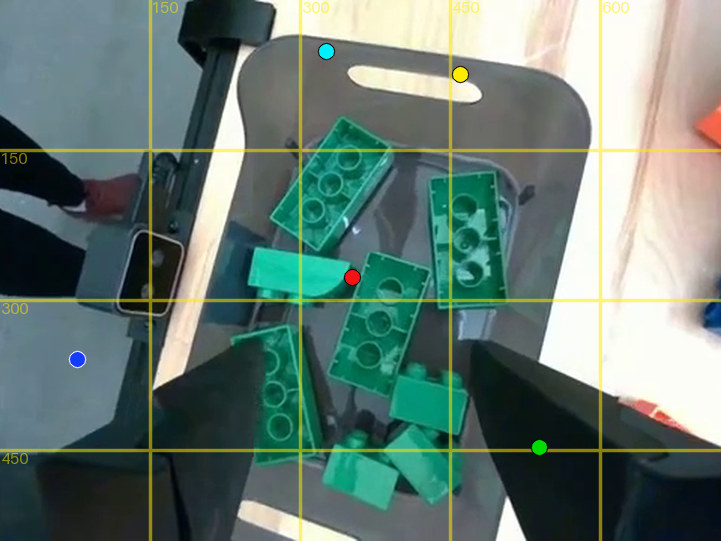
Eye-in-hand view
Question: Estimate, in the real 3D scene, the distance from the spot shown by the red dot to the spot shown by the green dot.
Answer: 17.1 centimetres.

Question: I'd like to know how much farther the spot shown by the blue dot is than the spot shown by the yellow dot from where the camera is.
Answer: 86.9 centimetres.

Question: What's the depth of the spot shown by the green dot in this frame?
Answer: 8.2 centimetres.

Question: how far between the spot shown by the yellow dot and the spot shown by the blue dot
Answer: 114.2 centimetres.

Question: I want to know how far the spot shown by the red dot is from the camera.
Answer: 24.7 centimetres.

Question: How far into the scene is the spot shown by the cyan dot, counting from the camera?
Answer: 19.9 centimetres.

